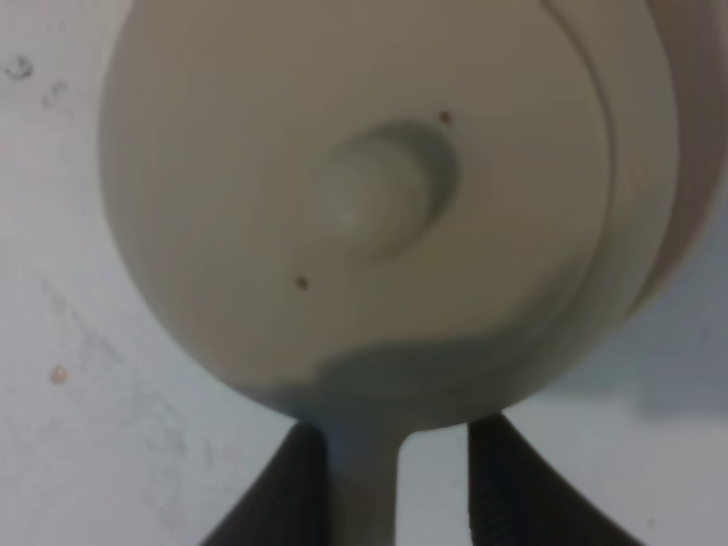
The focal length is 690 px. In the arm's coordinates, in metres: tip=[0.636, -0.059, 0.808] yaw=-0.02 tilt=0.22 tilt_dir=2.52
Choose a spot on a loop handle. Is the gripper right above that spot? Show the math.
Loop handle: at (362, 478)
Going straight down, the gripper lands at: (380, 446)
Gap right in the image ~ -0.001 m
Gap up in the image ~ 0.002 m
Image right, in the arm's axes = (cos(yaw), sin(yaw)) = (cos(-0.02), sin(-0.02)) = (1.000, -0.020)
Image up, in the arm's axes = (-sin(yaw), cos(yaw)) = (0.020, 1.000)
Move = gap right * image right + gap up * image up = -0.001 * (1.000, -0.020) + 0.002 * (0.020, 1.000) = (-0.001, 0.002) m
New position = tip + move = (0.636, -0.059) + (-0.001, 0.002) = (0.635, -0.057) m
Length of the move = sqrt((-0.001)**2 + 0.002**2) = 0.002 m
Lined up (within 0.02 m)? 0.002 < 0.02, so yes
